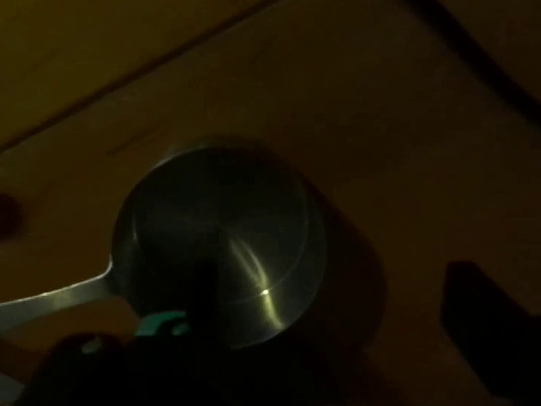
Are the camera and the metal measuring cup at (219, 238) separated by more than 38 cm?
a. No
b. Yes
a
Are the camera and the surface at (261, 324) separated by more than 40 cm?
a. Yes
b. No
b
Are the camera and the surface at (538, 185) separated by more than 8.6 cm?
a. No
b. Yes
b
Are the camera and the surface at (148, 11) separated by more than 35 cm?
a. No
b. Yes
a
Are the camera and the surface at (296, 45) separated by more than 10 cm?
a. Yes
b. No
a
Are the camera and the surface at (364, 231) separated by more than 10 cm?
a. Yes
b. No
a
